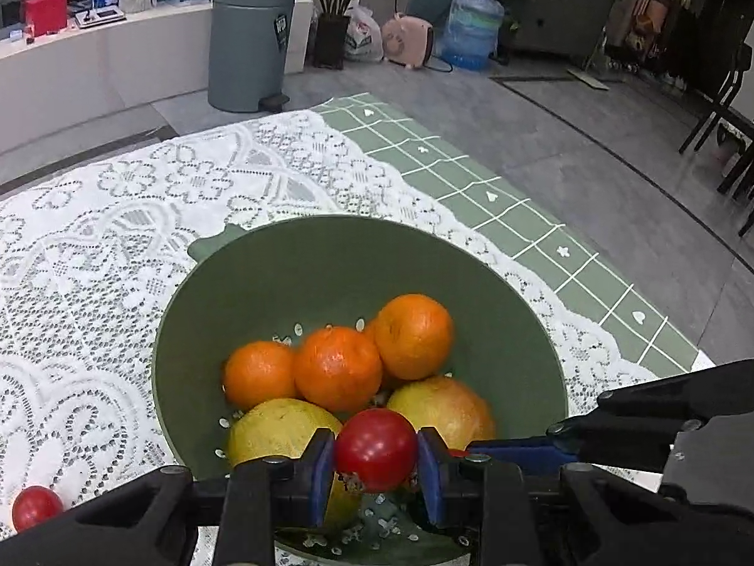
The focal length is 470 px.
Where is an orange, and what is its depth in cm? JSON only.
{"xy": [338, 363], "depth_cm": 22.4}
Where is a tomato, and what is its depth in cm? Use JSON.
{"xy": [376, 445], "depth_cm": 14.1}
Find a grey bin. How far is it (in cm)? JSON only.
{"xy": [251, 17], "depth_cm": 108.2}
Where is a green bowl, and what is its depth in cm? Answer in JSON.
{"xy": [285, 278], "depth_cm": 26.9}
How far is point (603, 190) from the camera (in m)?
1.531
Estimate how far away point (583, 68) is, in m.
2.836
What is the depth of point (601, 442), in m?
0.162
